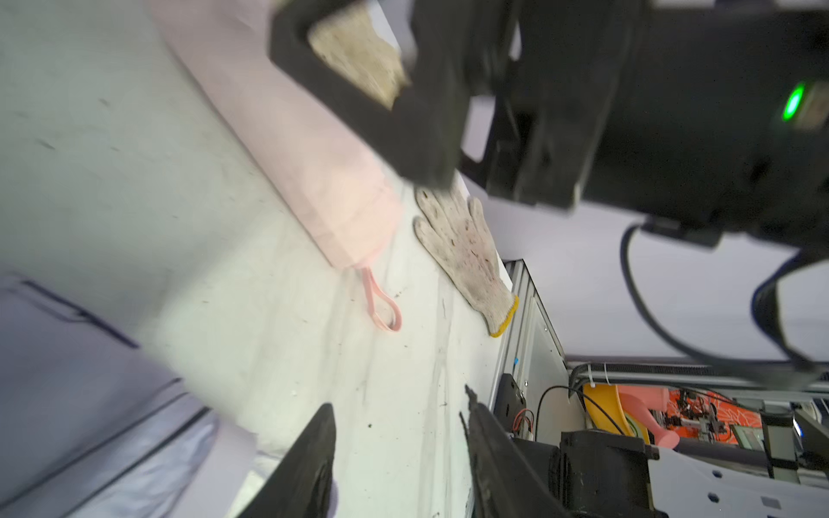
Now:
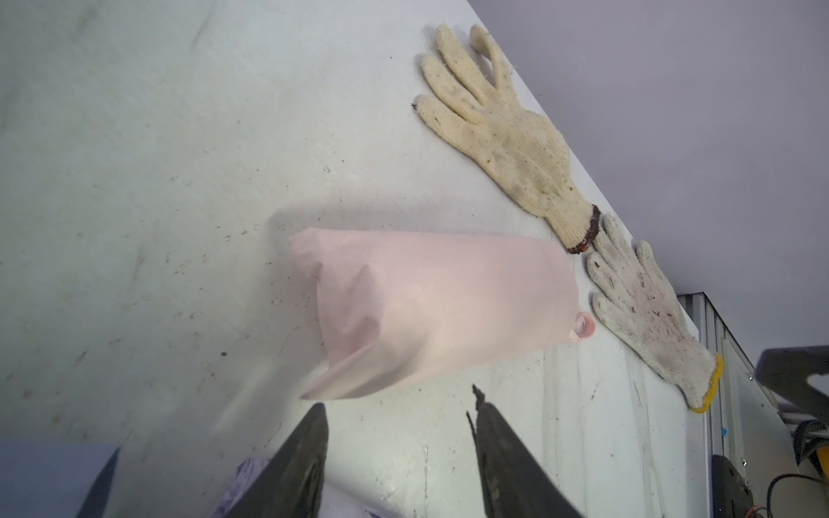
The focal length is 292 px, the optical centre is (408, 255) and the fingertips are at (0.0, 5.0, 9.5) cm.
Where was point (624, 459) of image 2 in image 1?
[418, 352]
